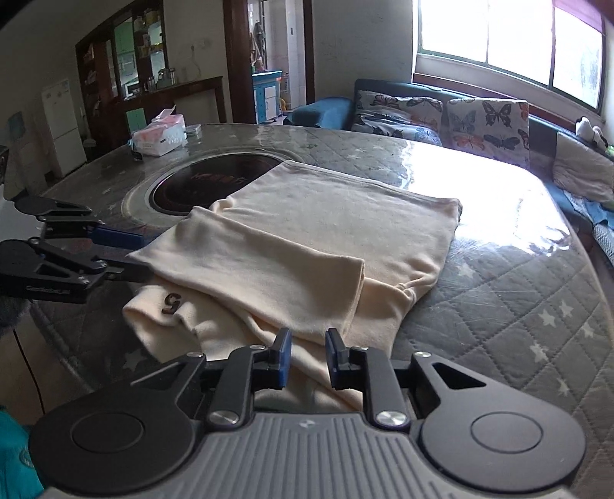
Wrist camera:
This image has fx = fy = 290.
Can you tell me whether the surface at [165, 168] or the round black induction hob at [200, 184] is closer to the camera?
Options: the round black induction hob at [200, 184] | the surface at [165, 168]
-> the round black induction hob at [200, 184]
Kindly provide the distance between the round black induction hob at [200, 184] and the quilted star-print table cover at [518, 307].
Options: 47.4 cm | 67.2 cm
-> 47.4 cm
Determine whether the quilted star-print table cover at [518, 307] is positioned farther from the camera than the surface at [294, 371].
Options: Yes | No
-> Yes
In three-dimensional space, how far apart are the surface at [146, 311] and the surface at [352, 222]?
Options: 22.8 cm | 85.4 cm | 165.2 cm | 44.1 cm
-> 22.8 cm
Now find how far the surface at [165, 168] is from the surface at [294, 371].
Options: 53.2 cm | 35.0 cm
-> 53.2 cm
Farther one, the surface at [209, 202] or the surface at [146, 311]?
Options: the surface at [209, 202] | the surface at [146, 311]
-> the surface at [209, 202]
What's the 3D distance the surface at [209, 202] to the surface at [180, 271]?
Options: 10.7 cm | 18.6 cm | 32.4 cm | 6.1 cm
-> 18.6 cm
